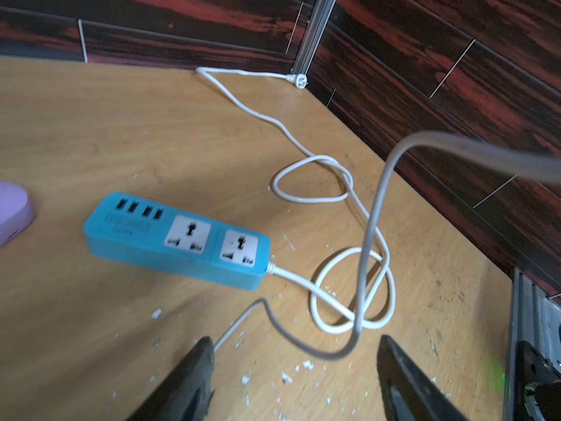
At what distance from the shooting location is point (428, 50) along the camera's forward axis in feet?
1.652

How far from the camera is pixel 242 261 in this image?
0.227 meters

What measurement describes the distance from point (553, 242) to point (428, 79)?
0.405 m

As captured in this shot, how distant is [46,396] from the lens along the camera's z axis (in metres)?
0.155

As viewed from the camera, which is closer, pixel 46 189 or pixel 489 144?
pixel 46 189

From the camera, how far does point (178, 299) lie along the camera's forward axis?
216 millimetres

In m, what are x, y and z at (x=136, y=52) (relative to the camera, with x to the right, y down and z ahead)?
(-0.253, -0.262, 0.431)

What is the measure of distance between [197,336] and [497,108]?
0.632 meters

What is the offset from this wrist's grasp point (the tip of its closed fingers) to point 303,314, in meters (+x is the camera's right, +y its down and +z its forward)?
(0.021, 0.052, 0.155)

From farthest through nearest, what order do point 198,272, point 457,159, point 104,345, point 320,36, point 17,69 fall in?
1. point 320,36
2. point 457,159
3. point 17,69
4. point 198,272
5. point 104,345

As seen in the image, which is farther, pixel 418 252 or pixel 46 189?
pixel 418 252

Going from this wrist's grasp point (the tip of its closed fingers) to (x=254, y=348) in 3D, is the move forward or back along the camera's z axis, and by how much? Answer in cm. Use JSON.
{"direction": "forward", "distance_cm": 11.8}

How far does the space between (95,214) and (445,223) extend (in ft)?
1.958

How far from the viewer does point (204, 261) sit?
0.216m

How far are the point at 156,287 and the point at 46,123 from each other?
23.2 cm

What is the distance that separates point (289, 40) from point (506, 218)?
0.663 m

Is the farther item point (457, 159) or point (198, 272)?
point (457, 159)

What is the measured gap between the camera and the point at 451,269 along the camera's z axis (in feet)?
1.333

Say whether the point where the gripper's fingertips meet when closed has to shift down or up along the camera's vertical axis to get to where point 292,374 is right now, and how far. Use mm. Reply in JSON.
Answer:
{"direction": "down", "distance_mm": 87}

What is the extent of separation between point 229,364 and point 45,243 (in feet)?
0.602

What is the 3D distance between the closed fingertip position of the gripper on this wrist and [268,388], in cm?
13.7

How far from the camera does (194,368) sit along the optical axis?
82 millimetres

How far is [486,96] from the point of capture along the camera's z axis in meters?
0.458

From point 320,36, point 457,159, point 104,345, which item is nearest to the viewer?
point 104,345

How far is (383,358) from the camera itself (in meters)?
0.080

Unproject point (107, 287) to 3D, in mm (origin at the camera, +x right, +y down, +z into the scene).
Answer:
(-145, 60, 203)

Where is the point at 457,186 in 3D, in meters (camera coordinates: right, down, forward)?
(0.410, -0.053, 0.530)
